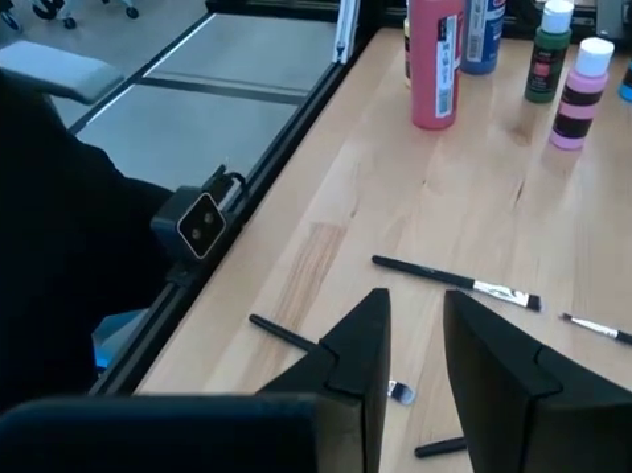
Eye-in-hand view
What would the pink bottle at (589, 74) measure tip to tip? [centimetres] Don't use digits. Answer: Ten centimetres.
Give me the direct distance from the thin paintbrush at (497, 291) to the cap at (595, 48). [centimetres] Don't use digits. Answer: Twenty-two centimetres.
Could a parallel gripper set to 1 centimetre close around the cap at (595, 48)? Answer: No.
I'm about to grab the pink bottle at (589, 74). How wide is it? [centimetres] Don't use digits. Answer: Three centimetres.
